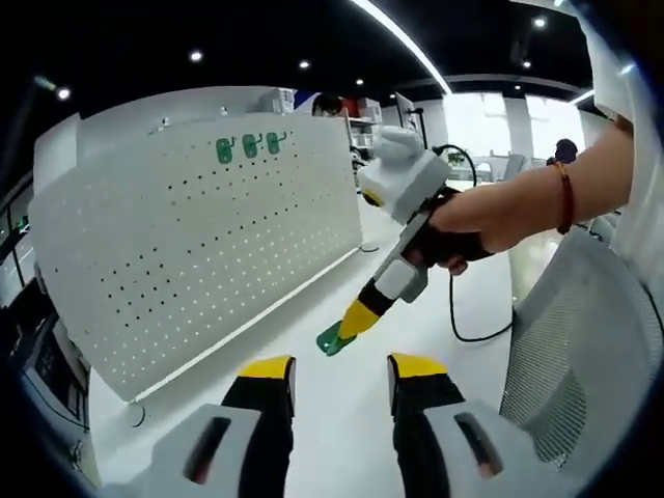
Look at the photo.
[request] Is the spot at x=508, y=363 farther from the camera than the spot at x=206, y=304? (Y/N)
[reply] N
[request] So how far away from us is the spot at x=502, y=285 in this picture?
[reply] 0.343 m
[request] What depth does the camera see the spot at x=354, y=415 at?
[reply] 0.201 m
[request] What's the camera depth reading for the spot at x=412, y=98?
[reply] 4.201 m
[request] Is the separation between the spot at x=472, y=317 and the camera under 0.45 m? (Y/N)
[reply] Y
[request] The spot at x=228, y=108 — depth?
[reply] 2.280 m
